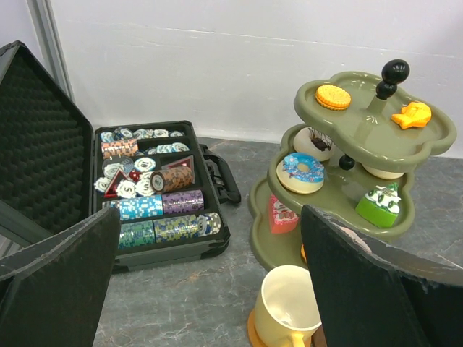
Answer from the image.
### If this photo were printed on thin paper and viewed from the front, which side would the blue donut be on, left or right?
Right.

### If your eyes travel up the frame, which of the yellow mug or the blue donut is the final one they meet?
The blue donut.

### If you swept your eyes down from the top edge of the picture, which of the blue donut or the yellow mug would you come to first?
The blue donut.

